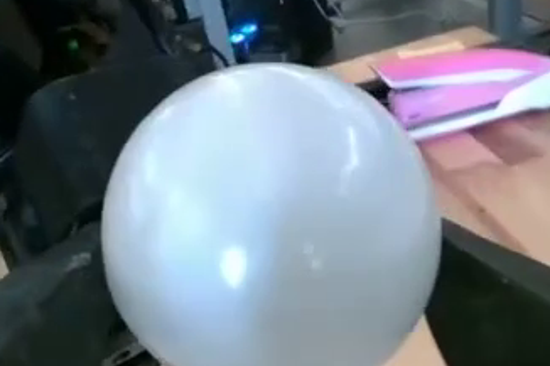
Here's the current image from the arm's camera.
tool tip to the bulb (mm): 37
